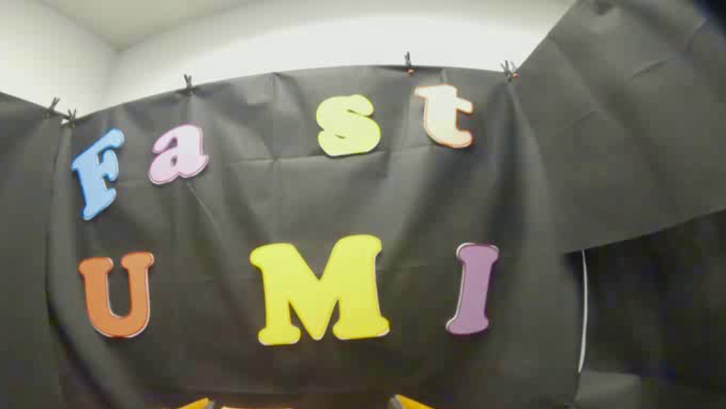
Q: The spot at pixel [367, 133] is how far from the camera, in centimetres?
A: 99.5 cm
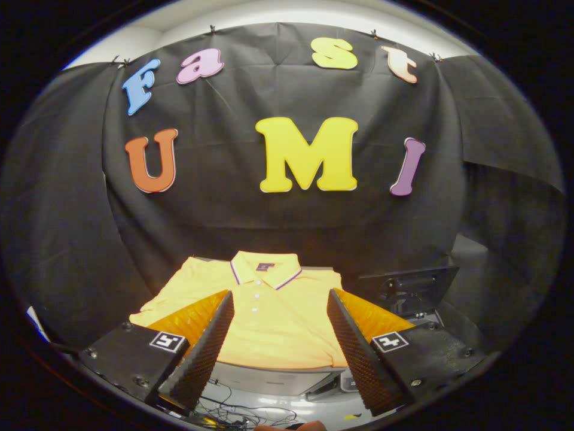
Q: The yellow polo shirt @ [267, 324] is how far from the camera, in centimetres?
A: 24.6 cm
